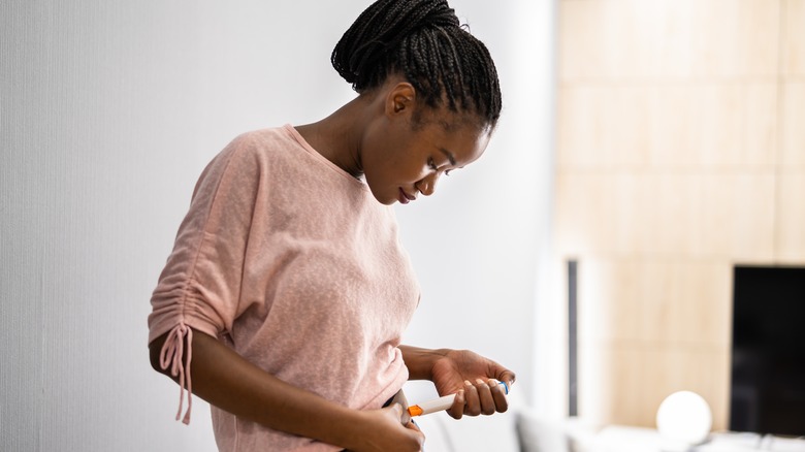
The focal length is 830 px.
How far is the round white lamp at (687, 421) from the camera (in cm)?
394.1
